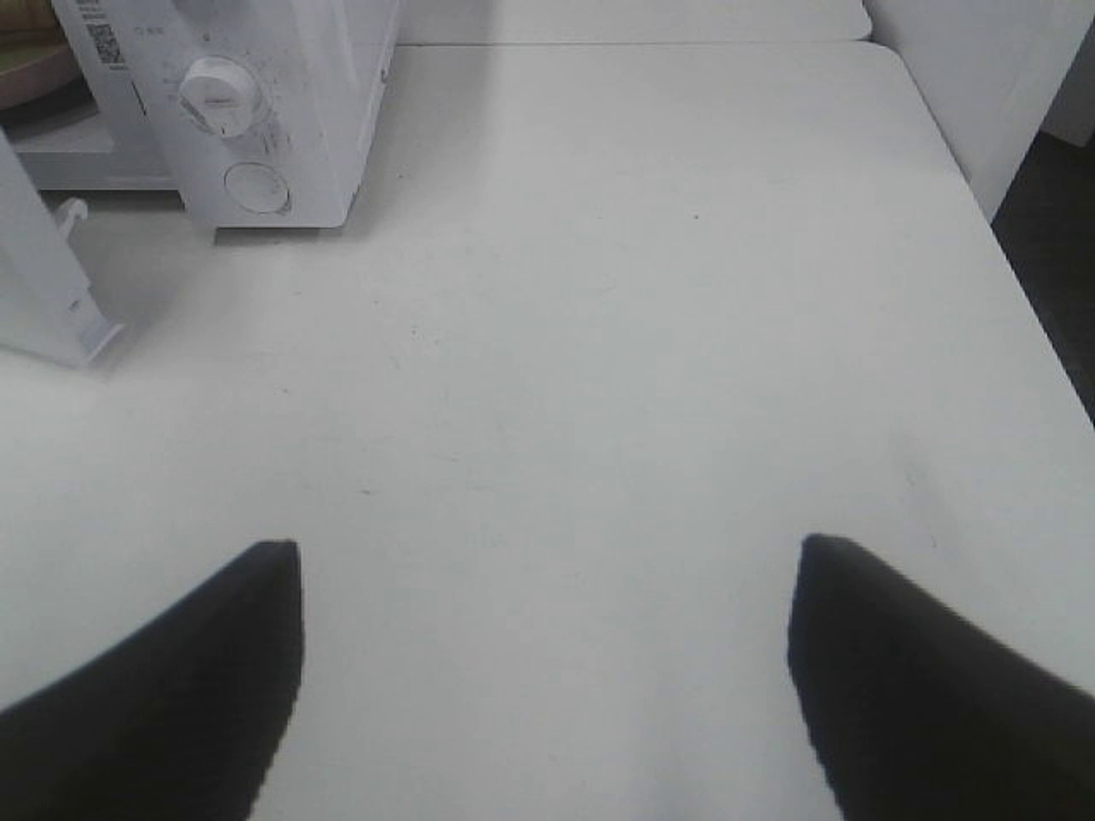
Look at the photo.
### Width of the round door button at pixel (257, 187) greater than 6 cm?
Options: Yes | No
No

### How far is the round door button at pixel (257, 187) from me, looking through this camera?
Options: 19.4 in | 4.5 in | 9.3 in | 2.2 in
19.4 in

